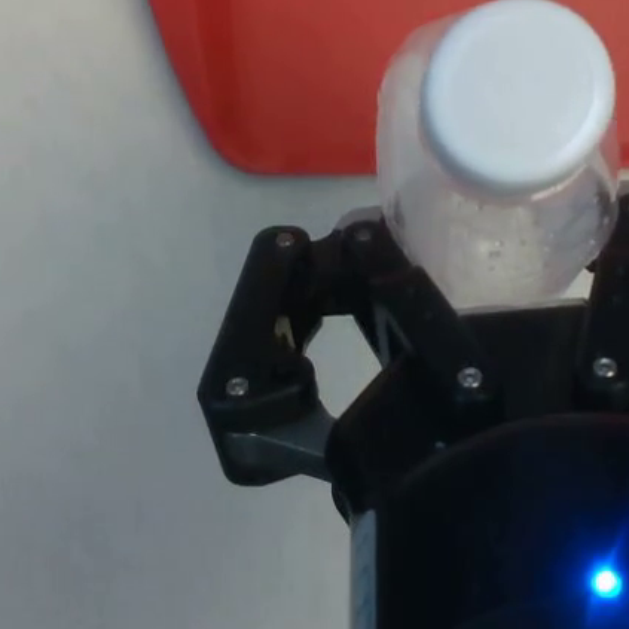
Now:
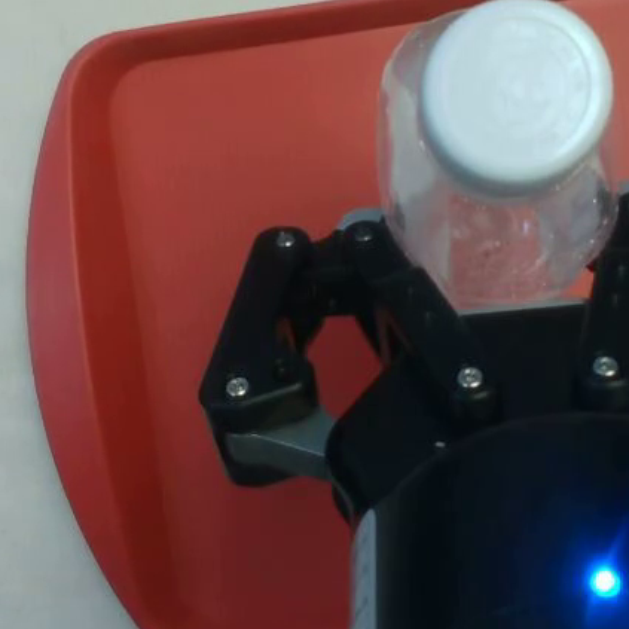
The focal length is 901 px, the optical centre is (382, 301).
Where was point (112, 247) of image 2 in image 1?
out of view
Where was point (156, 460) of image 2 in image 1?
out of view
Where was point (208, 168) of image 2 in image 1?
out of view
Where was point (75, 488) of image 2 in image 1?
[158, 2]
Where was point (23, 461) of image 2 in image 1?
out of view
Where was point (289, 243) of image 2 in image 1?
moved
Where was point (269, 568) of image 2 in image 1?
[328, 110]
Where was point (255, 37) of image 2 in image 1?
out of view
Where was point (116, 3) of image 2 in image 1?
out of view
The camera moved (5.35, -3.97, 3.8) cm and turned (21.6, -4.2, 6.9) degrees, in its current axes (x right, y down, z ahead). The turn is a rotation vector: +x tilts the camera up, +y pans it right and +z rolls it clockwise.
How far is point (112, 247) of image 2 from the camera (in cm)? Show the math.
Same point in image 1: out of view, so can't triangulate
Estimated depth ≈ 38.5 cm
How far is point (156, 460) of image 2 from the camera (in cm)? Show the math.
Same point in image 1: out of view, so can't triangulate
Estimated depth ≈ 38.7 cm
